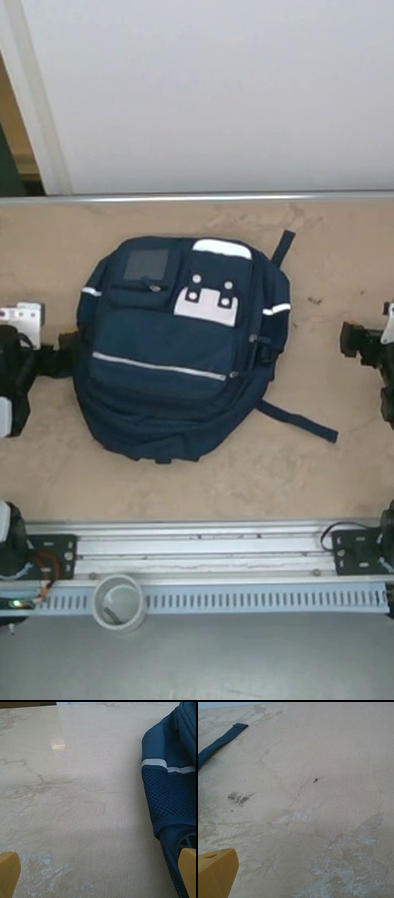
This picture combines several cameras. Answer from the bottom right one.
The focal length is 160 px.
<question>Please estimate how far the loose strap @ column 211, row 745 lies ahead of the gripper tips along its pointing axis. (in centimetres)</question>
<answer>21 centimetres.</answer>
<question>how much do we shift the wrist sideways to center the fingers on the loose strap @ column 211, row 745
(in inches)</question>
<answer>Left: 7 inches.</answer>
